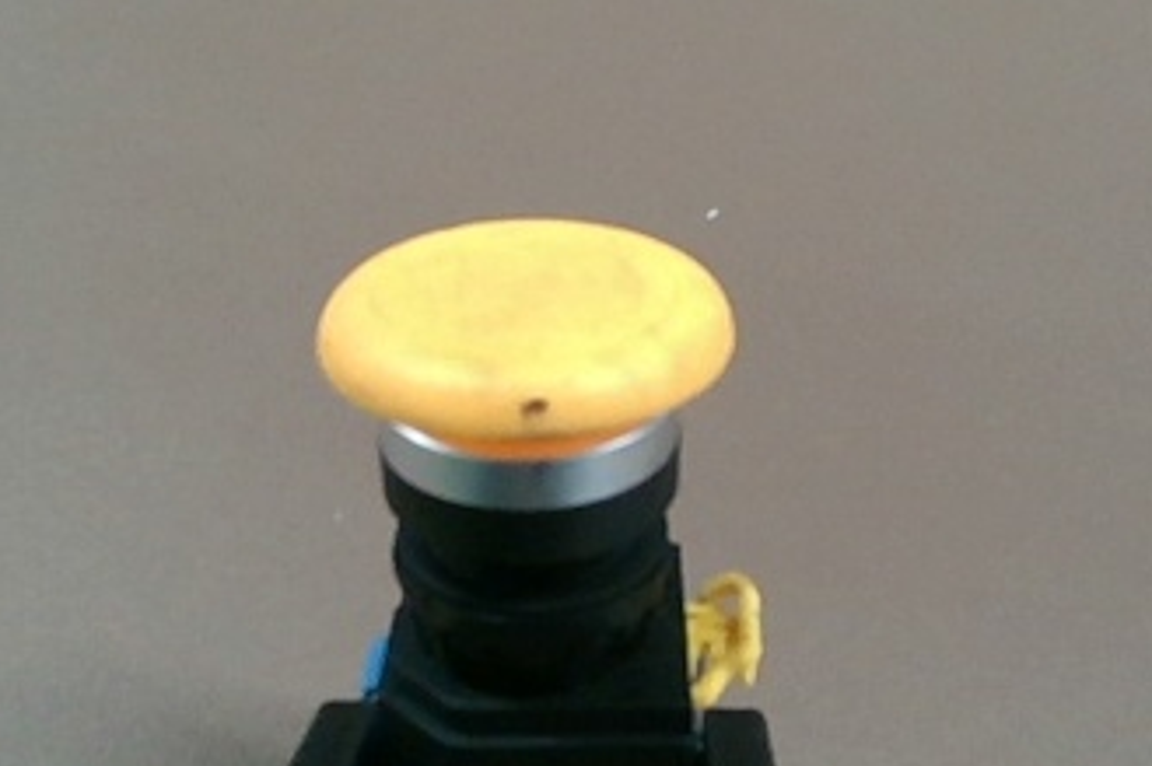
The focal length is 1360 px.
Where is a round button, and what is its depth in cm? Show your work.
Location: (516, 337)
Edge pixels: (320, 339), (733, 339)
Span in pixels = 733 - 320 = 413 px
Actual span: about 3.7 cm
Distance from the camera = focal length * actual span / span in pixels = 1360 * 3.7 / 413 = 12.2 cm
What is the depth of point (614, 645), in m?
0.131
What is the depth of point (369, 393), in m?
0.117
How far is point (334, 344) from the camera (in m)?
0.120
